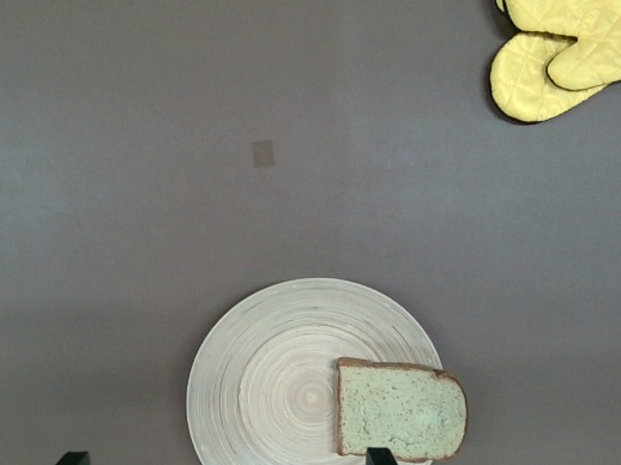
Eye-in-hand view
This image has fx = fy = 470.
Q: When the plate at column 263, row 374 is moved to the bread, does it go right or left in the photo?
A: Right
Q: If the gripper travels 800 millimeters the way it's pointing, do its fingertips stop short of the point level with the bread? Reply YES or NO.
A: NO
